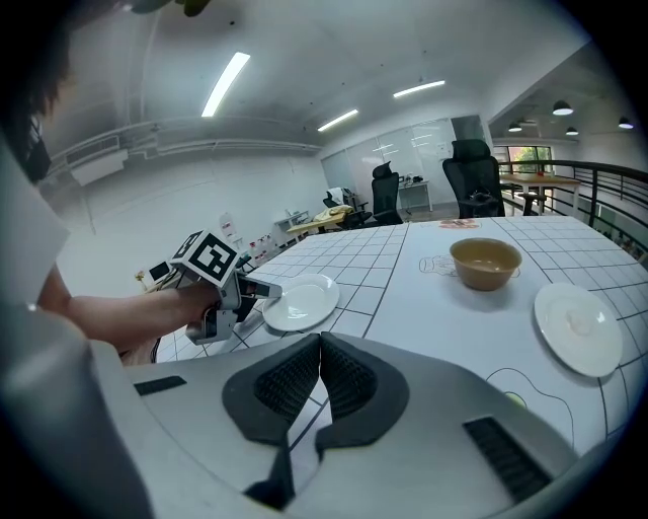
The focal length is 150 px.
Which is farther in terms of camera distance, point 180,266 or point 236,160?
point 236,160

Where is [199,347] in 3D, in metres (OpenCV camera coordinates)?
(-0.252, 0.189, 0.240)

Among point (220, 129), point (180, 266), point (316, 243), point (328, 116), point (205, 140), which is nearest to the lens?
point (180, 266)

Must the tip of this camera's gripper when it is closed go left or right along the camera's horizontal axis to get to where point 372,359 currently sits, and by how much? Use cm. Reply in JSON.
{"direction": "right", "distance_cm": 3.3}

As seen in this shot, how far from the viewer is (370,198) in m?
4.87

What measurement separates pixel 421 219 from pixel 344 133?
12.327ft

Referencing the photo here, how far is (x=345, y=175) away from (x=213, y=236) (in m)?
5.64

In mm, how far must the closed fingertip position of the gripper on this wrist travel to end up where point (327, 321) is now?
139

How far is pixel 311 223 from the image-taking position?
161.3cm

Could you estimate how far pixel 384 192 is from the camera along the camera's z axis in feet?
5.72

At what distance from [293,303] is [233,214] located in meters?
3.55

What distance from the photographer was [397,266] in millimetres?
315

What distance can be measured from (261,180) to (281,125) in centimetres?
182.8

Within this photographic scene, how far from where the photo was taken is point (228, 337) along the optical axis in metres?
0.20

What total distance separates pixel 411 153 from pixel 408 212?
5.864ft

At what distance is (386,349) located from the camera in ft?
0.25

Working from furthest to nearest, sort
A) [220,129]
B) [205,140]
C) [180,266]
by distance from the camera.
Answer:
[220,129] > [205,140] > [180,266]

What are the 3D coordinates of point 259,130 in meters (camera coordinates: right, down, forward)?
(-1.643, -3.346, 3.236)

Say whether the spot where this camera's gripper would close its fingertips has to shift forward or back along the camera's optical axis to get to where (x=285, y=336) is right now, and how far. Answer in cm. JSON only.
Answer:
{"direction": "forward", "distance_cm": 12.2}

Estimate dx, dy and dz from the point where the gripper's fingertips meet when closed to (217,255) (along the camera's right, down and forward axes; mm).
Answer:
(-140, -53, 86)

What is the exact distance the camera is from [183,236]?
7.685 ft

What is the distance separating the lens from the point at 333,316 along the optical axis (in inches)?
9.43

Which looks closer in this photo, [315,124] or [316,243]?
[316,243]

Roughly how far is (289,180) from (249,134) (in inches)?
67.53

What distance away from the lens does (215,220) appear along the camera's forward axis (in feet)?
9.21

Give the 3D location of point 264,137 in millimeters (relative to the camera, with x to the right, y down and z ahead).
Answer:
(-1520, -3183, 3369)

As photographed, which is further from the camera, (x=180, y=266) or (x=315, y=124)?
(x=315, y=124)
